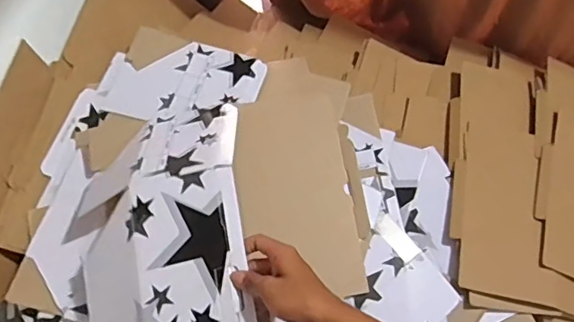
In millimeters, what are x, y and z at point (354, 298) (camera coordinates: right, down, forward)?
(88, 178, 664)

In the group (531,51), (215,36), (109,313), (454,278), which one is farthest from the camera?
(215,36)

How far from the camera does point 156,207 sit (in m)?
0.615

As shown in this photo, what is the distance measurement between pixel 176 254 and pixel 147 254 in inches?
1.26

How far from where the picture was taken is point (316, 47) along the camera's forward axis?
0.926 m

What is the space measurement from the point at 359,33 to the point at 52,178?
53.1 centimetres

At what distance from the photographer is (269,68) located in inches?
31.83

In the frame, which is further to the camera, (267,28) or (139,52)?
(267,28)

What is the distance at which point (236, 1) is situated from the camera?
1.015 m

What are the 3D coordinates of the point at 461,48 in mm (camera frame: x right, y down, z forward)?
(302, -193, 889)

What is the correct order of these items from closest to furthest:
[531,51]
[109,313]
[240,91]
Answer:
[109,313]
[240,91]
[531,51]

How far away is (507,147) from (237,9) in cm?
54.8

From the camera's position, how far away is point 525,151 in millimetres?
770

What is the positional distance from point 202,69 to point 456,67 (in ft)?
1.343

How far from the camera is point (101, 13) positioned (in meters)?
0.881

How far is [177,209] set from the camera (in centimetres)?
60.8

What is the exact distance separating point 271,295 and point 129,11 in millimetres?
598

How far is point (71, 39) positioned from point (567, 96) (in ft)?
2.521

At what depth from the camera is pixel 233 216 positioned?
591 mm

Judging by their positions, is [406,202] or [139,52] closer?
[406,202]

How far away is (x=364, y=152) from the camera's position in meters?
0.774

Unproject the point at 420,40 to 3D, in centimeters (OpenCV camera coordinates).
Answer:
(27.1, -24.3, 105.8)

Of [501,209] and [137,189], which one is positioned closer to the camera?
[137,189]
